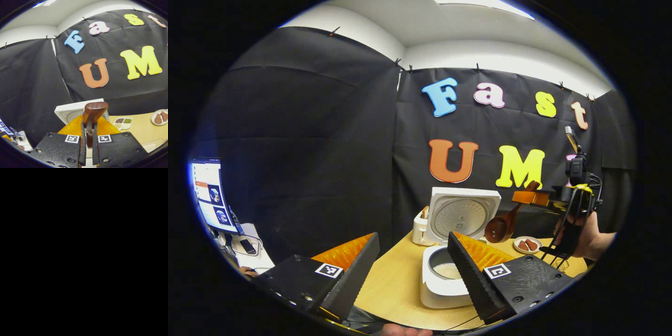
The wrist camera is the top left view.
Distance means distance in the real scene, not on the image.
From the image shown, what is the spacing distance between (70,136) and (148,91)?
0.734 meters

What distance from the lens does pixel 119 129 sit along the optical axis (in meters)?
0.429

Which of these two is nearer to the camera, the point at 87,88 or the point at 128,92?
the point at 128,92

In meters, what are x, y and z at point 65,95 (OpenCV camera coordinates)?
(-0.238, 0.166, 0.925)

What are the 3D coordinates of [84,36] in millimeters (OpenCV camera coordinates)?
(-8, -623, 708)

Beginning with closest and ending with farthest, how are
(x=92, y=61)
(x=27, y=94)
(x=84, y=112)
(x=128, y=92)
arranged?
(x=84, y=112), (x=128, y=92), (x=92, y=61), (x=27, y=94)

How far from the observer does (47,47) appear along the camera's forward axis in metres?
0.837

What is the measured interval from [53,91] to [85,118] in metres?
0.828

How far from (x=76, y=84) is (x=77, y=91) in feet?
0.304

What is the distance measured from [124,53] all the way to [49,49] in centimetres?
91.1

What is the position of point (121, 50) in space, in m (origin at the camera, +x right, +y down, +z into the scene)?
(0.343, -0.354, 0.573)

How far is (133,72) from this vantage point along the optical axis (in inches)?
21.98

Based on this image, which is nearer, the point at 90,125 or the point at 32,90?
the point at 90,125

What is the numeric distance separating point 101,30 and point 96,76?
1.942 ft

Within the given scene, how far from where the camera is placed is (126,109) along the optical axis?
635mm

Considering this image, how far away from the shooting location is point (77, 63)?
82.5 cm

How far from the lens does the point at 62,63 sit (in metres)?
0.906

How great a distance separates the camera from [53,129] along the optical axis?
2.863 ft

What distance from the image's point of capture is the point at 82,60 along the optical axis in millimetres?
790

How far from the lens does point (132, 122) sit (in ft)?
1.461

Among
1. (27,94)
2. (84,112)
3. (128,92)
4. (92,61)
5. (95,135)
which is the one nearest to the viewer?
(95,135)

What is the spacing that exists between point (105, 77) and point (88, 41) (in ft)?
1.607
